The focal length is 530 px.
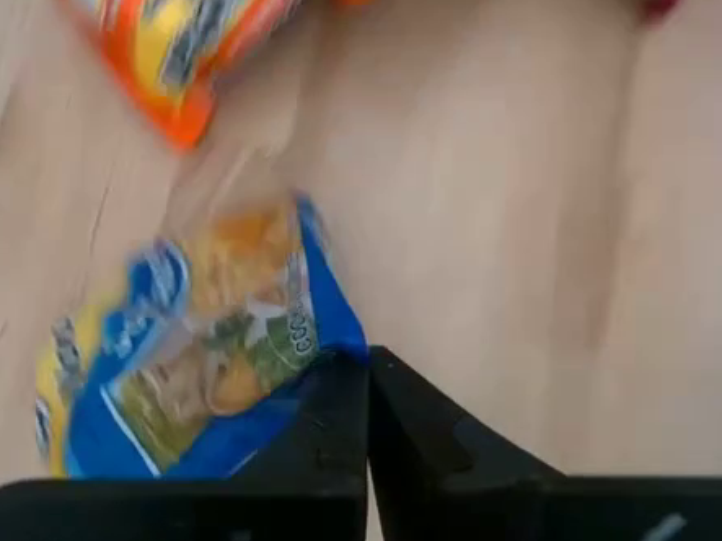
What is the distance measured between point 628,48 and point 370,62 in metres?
0.108

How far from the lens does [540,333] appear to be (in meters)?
0.208

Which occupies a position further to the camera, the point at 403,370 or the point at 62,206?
the point at 62,206

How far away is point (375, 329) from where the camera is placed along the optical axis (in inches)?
8.22

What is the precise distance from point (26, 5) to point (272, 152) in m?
0.146

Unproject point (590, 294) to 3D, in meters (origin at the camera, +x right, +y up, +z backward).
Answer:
(0.088, -0.009, -0.211)

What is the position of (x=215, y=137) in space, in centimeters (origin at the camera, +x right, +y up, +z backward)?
(-6.3, 5.8, -22.5)

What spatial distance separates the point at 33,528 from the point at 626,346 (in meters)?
0.213

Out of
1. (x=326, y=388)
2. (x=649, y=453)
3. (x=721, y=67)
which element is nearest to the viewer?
(x=326, y=388)

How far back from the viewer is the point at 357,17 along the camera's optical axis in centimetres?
23.5

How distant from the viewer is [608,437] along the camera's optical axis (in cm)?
20.1

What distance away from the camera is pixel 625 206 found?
0.218m

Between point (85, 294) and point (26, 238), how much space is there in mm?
38

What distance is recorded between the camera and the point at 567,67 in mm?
230

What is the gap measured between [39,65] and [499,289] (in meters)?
0.229

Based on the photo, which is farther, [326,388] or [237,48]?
[237,48]

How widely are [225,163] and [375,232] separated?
0.071 metres

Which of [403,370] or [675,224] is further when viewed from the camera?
[675,224]

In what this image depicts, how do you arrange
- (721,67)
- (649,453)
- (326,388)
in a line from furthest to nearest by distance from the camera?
(721,67)
(649,453)
(326,388)

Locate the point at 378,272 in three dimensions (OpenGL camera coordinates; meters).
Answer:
(0.007, -0.001, -0.213)

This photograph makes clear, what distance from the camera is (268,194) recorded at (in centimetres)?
22.0

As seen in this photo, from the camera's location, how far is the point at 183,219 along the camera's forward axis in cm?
21.8

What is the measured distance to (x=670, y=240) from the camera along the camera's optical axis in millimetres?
215
